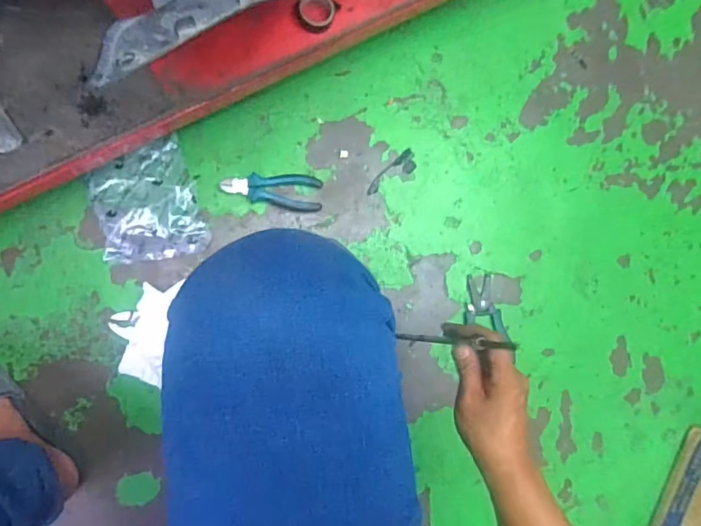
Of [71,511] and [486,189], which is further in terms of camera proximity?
[486,189]

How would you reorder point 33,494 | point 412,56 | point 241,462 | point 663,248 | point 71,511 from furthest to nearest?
point 663,248 > point 412,56 > point 71,511 > point 33,494 > point 241,462

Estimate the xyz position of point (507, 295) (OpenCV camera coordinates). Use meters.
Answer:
(0.271, 0.056, 0.829)

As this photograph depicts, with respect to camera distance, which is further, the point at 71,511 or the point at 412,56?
the point at 412,56

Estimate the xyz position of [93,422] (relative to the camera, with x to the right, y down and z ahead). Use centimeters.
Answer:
(-37.3, 23.2, 69.5)

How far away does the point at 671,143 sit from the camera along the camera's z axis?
90.7 centimetres

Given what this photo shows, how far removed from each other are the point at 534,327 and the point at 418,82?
0.467 metres

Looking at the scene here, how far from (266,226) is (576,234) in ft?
1.795

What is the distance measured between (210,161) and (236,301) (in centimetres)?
47.1

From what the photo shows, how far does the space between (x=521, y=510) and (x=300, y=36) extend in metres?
0.603

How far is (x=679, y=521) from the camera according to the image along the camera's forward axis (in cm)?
82.6

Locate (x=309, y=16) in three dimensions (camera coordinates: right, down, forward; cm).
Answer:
(-5.3, -31.7, 61.6)

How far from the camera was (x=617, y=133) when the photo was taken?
0.890 m

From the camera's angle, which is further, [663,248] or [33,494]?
[663,248]

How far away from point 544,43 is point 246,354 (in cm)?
81.8

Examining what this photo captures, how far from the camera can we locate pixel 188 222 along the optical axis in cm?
67.8

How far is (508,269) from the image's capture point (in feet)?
2.746

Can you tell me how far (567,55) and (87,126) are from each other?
0.790 metres

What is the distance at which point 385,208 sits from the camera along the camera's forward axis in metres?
0.787

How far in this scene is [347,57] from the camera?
777 millimetres

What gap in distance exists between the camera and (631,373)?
2.901 feet

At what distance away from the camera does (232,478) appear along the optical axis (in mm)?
316

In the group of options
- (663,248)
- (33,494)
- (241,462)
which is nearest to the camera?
(241,462)
